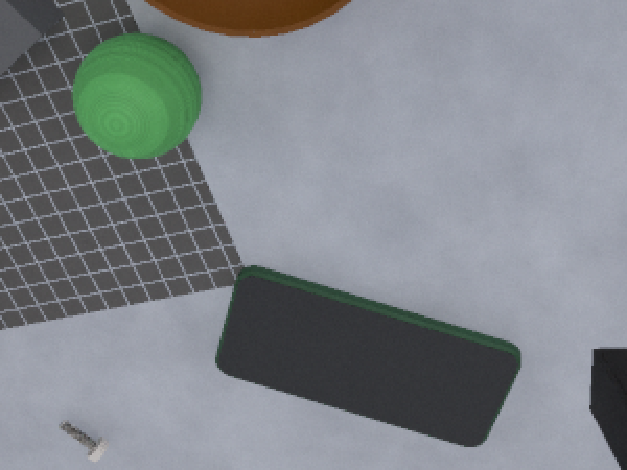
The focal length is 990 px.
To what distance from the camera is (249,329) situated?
536 mm

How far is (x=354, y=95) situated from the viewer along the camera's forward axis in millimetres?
458

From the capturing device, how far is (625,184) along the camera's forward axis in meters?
0.460

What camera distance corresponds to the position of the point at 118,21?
1.499 feet

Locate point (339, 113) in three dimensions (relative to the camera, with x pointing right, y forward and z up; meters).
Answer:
(0.012, 0.465, 0.057)

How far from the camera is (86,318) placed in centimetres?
56.4

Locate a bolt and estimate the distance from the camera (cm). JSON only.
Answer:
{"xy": [86, 441], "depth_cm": 60.5}

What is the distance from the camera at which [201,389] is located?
0.579 m

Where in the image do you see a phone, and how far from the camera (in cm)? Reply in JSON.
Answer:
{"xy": [366, 356], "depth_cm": 53.3}

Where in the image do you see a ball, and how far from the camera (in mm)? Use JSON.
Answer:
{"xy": [136, 97], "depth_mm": 417}

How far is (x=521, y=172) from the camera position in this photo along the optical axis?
46.6cm

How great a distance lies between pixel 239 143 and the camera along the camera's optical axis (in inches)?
19.03

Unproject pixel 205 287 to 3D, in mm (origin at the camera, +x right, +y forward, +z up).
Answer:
(-57, 536, -27)
